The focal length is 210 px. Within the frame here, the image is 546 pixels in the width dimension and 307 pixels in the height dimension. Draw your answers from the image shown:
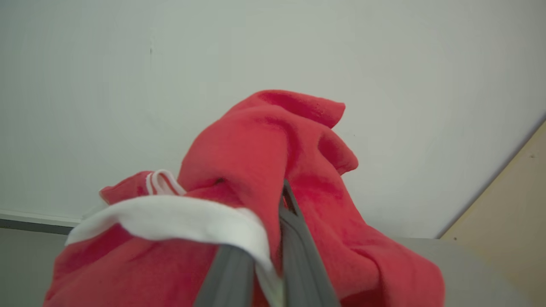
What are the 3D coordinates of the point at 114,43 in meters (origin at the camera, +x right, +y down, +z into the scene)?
(-0.318, -0.253, 0.404)

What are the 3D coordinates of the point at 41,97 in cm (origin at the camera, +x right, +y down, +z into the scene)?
(-50.3, -15.3, 42.4)

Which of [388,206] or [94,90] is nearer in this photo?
[94,90]

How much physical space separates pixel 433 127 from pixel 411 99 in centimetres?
13.1

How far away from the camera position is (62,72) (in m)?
0.41

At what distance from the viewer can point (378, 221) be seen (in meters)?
0.75

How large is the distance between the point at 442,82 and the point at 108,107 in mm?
828

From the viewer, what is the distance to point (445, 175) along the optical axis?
0.69 m

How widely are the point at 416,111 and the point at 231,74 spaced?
0.50 m

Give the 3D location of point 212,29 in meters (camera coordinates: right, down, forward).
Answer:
(-0.123, -0.284, 0.418)

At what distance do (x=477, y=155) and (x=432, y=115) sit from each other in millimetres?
264

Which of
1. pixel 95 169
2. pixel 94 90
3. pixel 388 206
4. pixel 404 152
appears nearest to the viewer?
pixel 94 90

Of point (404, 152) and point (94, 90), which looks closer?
point (94, 90)

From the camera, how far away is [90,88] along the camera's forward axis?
433 millimetres

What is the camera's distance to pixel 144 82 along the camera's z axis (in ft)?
1.46

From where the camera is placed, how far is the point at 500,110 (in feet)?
1.92

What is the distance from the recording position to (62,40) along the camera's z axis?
0.39m

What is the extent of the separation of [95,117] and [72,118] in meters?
0.05

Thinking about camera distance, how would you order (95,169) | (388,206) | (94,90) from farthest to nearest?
1. (388,206)
2. (95,169)
3. (94,90)

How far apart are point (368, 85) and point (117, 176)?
68.5 centimetres

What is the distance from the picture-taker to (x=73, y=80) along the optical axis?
42.0 cm

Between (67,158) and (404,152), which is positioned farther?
(404,152)

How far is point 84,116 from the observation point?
1.493 feet
